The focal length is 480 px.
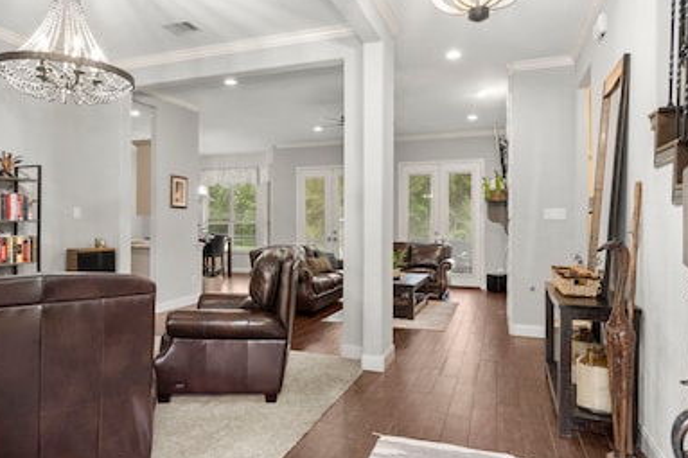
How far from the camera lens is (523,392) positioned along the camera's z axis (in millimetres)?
3255

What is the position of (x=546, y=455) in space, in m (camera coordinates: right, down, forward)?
(0.96, 1.09, 2.37)

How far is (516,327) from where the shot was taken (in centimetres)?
499

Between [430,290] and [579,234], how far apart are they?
2864mm

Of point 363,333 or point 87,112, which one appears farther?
point 87,112

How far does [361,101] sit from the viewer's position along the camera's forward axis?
394cm

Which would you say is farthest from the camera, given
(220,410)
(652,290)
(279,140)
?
(279,140)

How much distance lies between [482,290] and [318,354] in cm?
502

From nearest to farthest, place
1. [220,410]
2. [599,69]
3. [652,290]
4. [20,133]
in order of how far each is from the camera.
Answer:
[652,290]
[220,410]
[599,69]
[20,133]

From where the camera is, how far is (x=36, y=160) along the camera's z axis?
14.4 feet

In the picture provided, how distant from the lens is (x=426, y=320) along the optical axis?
5608 millimetres

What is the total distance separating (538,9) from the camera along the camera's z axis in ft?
12.2

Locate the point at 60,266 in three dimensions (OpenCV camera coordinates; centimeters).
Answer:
(-284, 38, 468)

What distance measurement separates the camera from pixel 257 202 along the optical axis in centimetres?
1051

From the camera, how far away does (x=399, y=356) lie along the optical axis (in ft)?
13.5

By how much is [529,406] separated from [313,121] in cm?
587

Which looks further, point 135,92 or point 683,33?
point 135,92

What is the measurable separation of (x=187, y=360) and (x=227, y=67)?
8.93ft

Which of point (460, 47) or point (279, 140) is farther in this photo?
point (279, 140)

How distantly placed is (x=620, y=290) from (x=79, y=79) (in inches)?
126

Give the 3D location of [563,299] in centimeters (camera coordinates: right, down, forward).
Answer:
(117, 38, 267)

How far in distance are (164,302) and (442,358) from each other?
3617 mm

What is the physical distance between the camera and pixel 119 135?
4.89 metres
